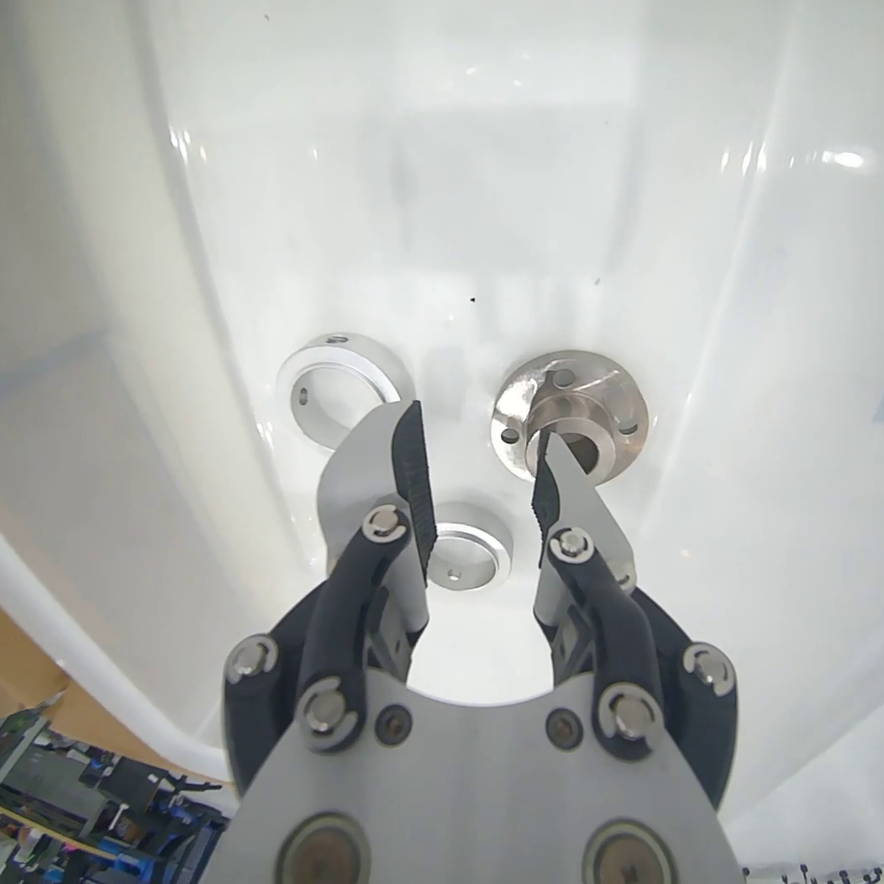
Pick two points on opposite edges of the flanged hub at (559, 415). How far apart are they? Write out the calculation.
Actual span ≈ 5.5 cm
Endpoints: (493, 411), (649, 421)
Span in the image = √((649 − 493)² + (421 − 411)²) = 156 px
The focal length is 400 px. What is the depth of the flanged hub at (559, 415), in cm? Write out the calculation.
Distance = focal length × actual span ÷ span in the image = 400 × 5.5 ÷ 156 = 14.1 cm
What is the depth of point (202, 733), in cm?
15.0
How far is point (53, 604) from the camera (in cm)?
10.0
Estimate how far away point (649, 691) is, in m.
0.06
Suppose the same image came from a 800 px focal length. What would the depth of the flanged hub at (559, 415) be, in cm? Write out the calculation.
Distance = focal length × actual span ÷ span in the image = 800 × 5.5 ÷ 156 = 28.2 cm
